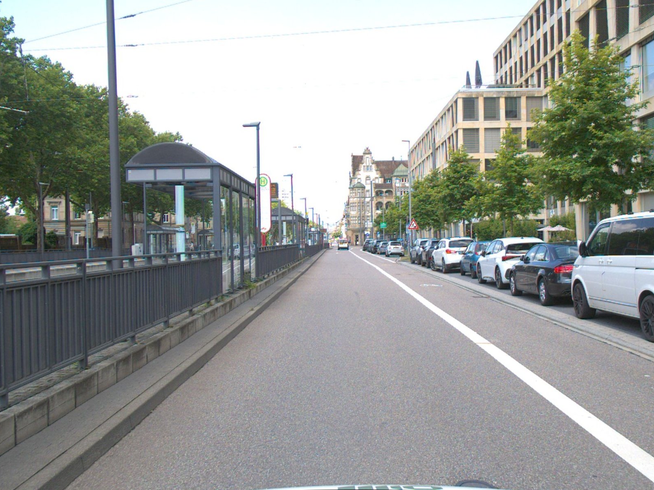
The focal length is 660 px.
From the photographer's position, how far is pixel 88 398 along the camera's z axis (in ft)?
18.7

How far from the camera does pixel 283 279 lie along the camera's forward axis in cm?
2401

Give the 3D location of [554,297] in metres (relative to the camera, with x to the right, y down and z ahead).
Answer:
(5.29, 1.18, 15.17)

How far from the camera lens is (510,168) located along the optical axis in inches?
1388

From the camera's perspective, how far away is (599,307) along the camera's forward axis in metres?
12.2

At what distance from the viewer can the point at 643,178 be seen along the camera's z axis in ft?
74.2

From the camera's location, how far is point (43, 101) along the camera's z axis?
45.1 m

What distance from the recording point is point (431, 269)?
35201 millimetres

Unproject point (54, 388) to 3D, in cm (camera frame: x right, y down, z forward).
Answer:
(-218, 110, 540)

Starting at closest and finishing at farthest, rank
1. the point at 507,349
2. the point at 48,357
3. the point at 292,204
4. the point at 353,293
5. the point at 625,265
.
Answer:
the point at 48,357 → the point at 507,349 → the point at 625,265 → the point at 353,293 → the point at 292,204

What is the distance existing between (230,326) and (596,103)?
16309 millimetres

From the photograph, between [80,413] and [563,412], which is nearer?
[80,413]

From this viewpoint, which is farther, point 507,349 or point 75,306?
point 507,349

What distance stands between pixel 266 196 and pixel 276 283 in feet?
10.8

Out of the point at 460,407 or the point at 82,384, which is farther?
the point at 460,407

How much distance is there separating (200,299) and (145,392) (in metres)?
4.64

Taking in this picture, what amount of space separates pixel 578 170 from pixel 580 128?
6.72 ft

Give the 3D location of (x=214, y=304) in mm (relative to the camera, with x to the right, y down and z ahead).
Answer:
(-2003, 1009, 11870)

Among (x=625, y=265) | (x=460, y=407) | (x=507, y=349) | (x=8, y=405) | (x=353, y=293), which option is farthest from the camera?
(x=353, y=293)

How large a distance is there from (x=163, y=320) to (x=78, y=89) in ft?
146

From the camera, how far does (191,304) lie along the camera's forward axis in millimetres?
10253

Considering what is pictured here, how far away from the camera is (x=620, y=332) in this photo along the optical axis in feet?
35.8

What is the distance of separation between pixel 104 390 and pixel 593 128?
71.1 ft
